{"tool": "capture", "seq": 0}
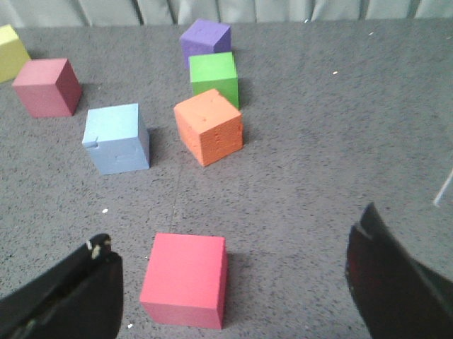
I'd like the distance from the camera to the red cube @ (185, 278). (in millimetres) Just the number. 286
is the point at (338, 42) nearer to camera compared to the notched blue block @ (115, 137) No
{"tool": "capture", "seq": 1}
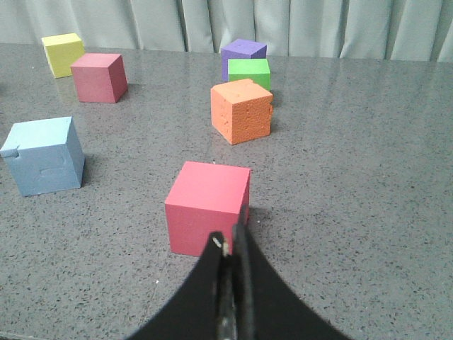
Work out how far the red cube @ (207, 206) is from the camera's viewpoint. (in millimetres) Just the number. 277
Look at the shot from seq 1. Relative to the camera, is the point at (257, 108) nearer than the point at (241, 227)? No
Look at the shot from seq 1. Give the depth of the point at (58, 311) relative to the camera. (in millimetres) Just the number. 271
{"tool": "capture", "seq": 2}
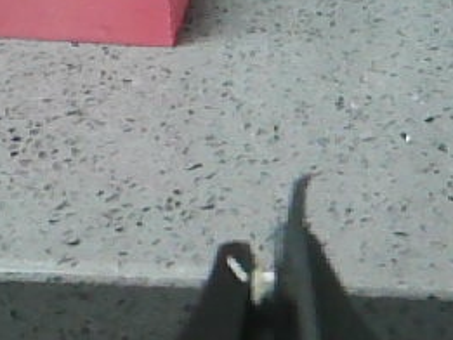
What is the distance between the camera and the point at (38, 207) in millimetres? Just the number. 201
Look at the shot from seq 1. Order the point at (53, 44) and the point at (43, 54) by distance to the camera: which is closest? point at (53, 44)
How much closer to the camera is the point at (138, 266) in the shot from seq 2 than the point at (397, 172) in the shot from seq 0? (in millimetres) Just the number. 230
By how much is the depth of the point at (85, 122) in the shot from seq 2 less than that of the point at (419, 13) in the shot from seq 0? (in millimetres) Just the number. 417
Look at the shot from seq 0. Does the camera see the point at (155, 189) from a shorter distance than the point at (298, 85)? Yes
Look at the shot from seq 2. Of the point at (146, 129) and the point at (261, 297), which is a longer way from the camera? point at (146, 129)
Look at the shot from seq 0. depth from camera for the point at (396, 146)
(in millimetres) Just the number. 445
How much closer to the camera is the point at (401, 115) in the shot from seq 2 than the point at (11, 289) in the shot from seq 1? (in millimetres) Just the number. 65
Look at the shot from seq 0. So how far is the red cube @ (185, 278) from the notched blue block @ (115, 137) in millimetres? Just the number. 193
